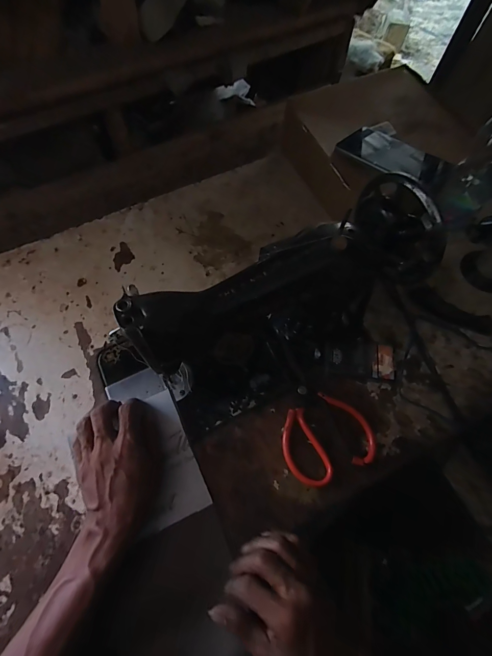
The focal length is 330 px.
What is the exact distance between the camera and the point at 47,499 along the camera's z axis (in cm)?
40.2

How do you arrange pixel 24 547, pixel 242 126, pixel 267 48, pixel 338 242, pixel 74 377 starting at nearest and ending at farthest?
pixel 338 242
pixel 24 547
pixel 74 377
pixel 267 48
pixel 242 126

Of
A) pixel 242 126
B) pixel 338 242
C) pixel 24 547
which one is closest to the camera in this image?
pixel 338 242

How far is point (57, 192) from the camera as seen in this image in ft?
2.076

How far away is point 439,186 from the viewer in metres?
0.499

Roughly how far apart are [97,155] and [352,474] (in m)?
0.698

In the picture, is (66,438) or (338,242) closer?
(338,242)

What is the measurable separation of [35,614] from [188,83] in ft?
2.496

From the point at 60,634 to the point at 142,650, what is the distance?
81mm

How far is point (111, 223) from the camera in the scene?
582 mm

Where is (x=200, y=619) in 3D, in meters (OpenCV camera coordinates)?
(-0.048, 0.303, 0.343)

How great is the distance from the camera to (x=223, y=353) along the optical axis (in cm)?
48.4

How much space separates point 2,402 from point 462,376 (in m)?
0.642

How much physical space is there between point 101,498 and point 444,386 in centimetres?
46.0

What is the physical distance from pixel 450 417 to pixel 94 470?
0.448 meters

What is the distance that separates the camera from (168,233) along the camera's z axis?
1.884 feet

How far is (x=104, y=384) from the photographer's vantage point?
46.2 cm

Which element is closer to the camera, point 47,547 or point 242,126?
point 47,547

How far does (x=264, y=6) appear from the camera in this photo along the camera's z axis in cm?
59.8

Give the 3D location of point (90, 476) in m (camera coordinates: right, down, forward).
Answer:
(-0.175, 0.167, 0.368)

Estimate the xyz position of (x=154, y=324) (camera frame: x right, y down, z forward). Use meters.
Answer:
(-0.089, -0.003, 0.322)

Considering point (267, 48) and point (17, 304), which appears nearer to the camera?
point (17, 304)

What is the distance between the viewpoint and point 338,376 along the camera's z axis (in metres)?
0.453
